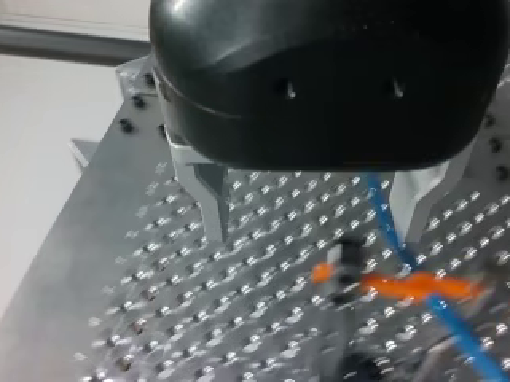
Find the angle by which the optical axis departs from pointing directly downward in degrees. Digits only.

43

